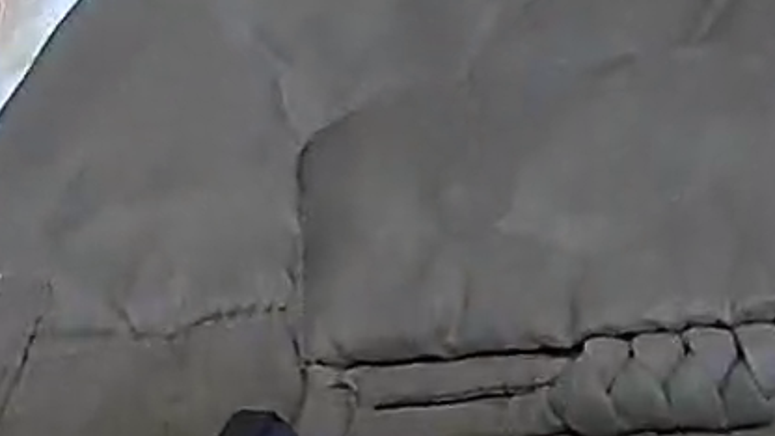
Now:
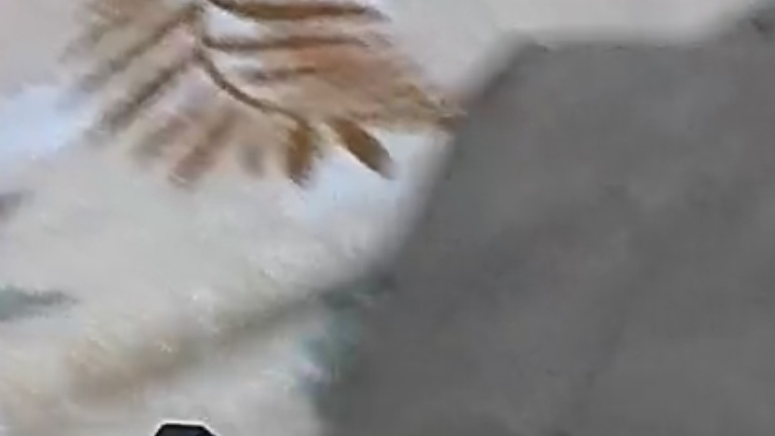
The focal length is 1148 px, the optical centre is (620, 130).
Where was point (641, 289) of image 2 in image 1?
out of view
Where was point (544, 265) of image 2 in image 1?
out of view
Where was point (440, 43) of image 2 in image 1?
out of view
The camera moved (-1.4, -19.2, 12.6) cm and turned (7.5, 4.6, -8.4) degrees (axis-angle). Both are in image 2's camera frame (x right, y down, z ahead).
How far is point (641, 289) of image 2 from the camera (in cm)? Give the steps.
Match in image 1: out of view, so can't triangulate
Estimated depth ≈ 18.7 cm
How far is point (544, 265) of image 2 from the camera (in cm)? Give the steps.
Match in image 1: out of view, so can't triangulate
Estimated depth ≈ 19.5 cm
